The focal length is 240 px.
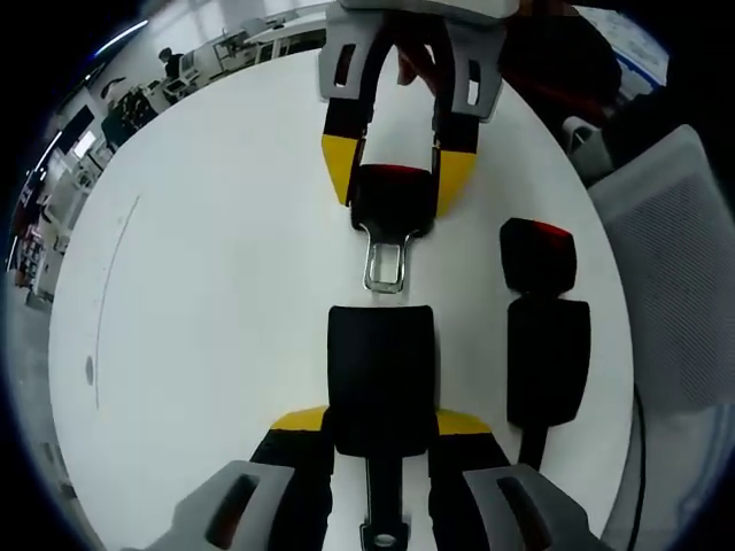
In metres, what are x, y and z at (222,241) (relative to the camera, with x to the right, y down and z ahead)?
(-0.123, -0.039, 0.160)

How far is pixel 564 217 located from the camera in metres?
0.164

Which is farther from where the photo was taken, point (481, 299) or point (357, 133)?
point (481, 299)

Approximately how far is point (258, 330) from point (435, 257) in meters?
0.122

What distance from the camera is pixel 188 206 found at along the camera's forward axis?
175 millimetres

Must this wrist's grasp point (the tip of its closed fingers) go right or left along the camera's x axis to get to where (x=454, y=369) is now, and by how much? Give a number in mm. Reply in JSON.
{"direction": "right", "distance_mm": 40}

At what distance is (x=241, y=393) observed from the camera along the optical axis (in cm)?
12.8

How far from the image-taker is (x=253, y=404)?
126 mm

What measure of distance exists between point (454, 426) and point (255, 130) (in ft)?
1.020

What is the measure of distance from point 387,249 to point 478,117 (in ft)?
0.325

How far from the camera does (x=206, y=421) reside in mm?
121

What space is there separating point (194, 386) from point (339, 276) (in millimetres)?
134

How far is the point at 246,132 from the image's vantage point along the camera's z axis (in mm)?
204

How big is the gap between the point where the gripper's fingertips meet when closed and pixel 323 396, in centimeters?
3.8

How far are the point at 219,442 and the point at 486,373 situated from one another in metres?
0.182

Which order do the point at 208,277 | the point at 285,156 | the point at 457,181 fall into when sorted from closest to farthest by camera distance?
the point at 457,181 → the point at 208,277 → the point at 285,156

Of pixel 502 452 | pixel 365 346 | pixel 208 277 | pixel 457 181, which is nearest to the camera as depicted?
pixel 502 452

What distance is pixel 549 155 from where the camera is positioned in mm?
189

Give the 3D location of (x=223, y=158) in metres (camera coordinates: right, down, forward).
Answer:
(-0.164, -0.140, 0.192)

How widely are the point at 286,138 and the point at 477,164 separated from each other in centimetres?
18.1

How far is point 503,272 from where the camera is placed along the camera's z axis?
0.149 meters

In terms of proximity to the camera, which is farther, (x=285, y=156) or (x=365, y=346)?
(x=285, y=156)

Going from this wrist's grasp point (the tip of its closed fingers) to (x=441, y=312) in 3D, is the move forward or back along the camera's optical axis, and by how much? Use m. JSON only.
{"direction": "forward", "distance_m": 0.026}

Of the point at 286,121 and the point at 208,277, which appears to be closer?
the point at 208,277

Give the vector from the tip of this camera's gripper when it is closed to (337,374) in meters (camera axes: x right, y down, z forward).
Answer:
(-0.022, -0.022, -0.014)

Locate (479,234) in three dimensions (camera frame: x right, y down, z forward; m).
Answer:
(0.070, -0.039, 0.157)

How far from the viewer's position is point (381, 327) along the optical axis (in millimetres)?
106
